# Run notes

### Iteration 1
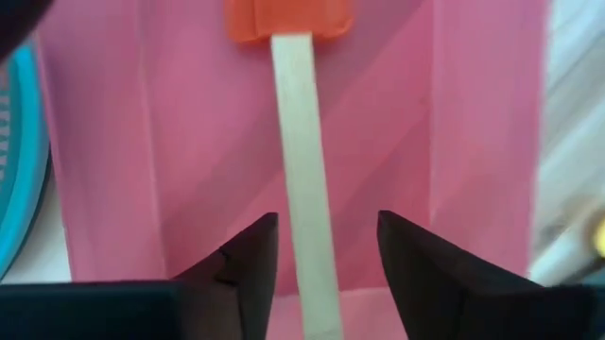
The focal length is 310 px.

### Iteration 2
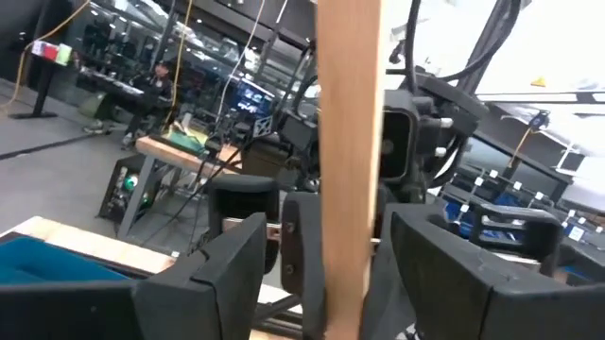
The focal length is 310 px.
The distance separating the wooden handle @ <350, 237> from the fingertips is 0.4 in.
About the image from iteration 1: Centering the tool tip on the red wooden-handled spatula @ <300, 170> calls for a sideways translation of 0.5 in to the left.
